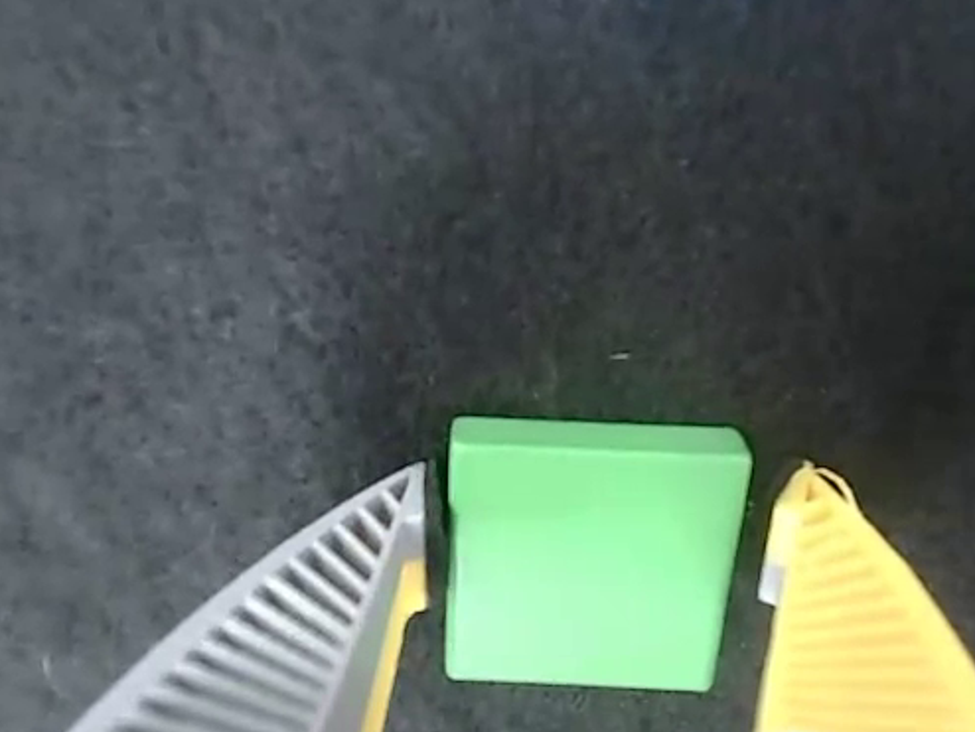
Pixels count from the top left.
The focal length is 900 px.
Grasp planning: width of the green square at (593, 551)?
1.3 in
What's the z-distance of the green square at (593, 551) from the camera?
4.1 in
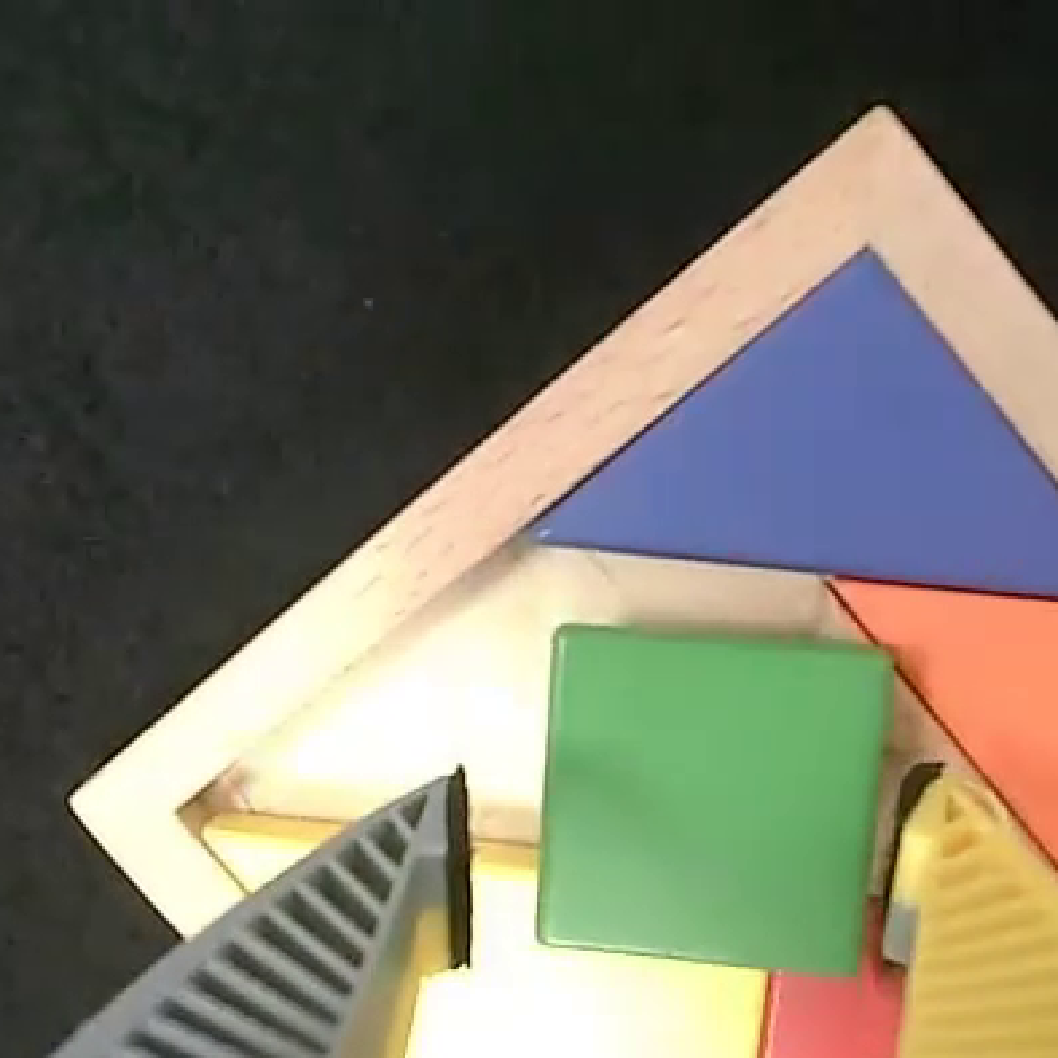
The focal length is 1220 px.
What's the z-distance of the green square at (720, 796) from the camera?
5.1 in
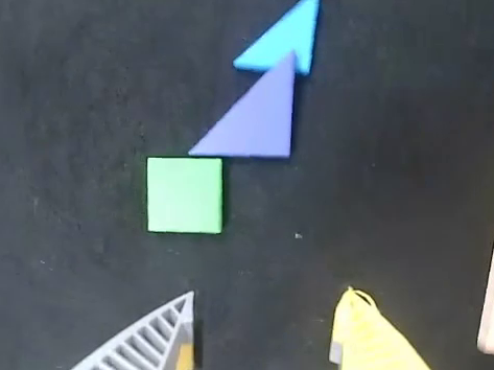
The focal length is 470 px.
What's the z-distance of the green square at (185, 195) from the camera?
8.8 in
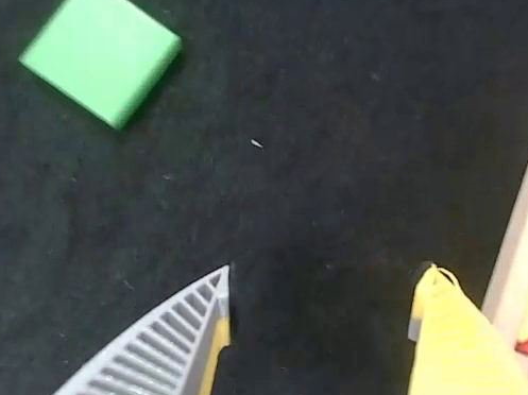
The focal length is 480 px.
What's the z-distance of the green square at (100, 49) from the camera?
6.1 in
